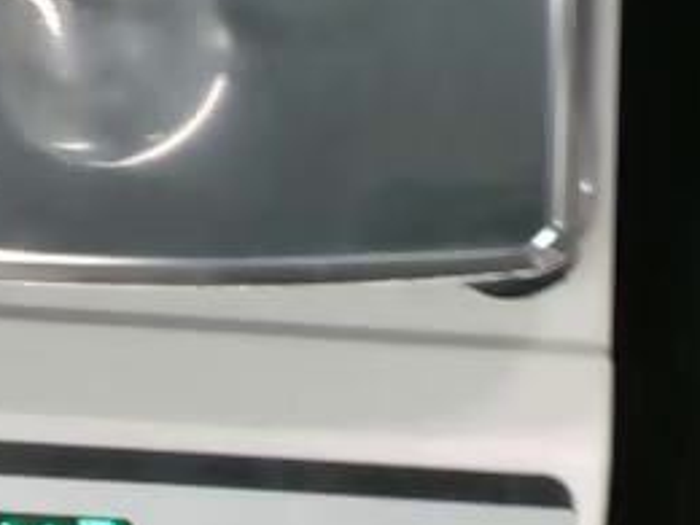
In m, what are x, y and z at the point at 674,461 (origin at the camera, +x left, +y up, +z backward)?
(-0.065, -0.040, -0.327)

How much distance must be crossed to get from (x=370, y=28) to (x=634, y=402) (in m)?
0.094

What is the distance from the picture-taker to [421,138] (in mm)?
289

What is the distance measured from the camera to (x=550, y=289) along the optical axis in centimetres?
29.7

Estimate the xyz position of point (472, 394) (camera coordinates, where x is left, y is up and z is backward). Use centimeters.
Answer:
(-2.2, -2.3, -29.0)

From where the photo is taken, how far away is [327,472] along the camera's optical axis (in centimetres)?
28.7

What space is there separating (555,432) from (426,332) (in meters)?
0.029

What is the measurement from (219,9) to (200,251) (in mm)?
47

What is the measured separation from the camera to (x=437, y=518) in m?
0.287

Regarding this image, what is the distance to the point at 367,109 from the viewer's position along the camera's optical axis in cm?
29.1

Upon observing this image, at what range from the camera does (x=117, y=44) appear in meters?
0.296

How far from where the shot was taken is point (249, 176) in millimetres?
287

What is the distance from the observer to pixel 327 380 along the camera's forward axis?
28.9 centimetres

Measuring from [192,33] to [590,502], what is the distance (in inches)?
4.33

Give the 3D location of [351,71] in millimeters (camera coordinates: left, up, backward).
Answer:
(0, 34, -294)

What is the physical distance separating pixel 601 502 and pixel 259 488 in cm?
6.1

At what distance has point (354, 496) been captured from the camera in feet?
0.942

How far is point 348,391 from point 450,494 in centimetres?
2.5
